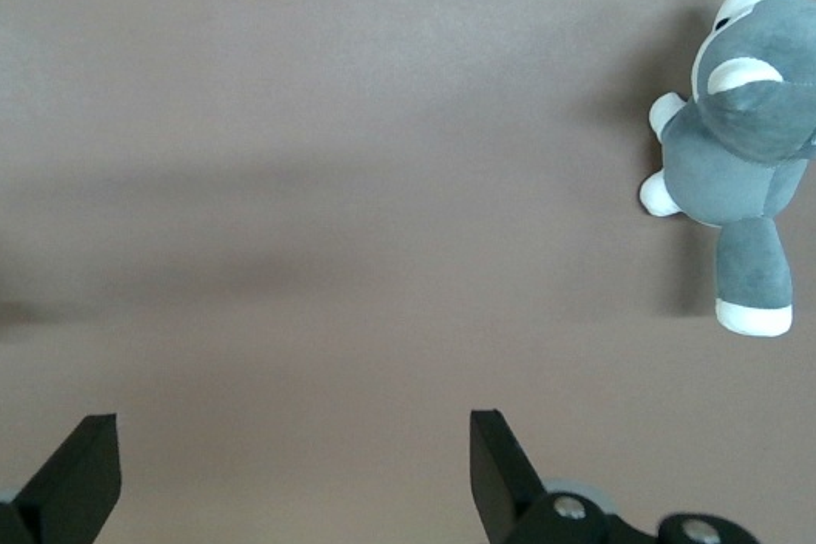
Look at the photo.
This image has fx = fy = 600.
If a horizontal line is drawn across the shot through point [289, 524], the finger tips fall above it.
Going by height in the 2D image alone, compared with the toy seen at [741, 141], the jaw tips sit lower.
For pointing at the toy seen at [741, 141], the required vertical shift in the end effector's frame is up.
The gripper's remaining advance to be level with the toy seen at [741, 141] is 27 cm.
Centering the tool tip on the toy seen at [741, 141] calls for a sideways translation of 31 cm to the right.
